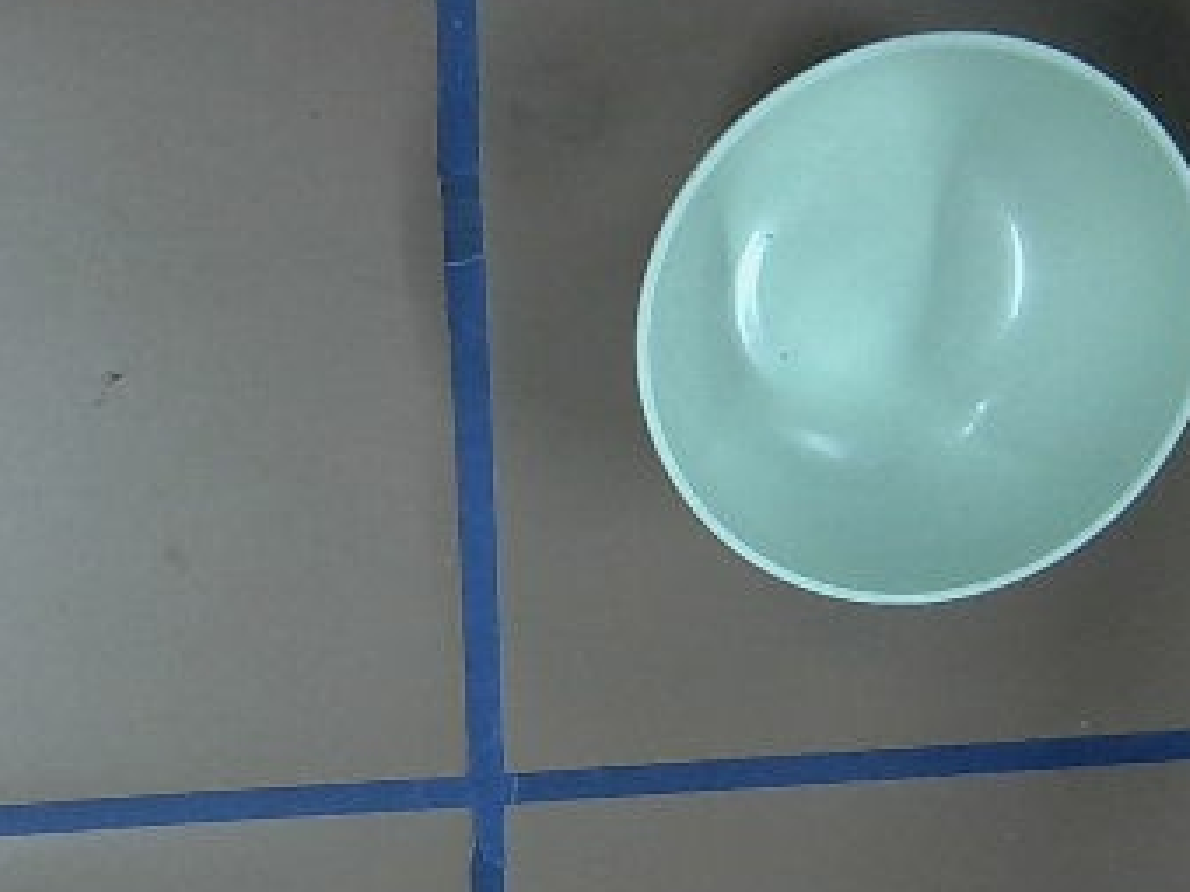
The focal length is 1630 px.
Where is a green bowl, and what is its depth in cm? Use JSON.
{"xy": [932, 288], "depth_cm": 41.8}
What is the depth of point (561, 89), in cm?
40.7
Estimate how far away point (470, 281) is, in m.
0.42
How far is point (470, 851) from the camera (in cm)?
47.6
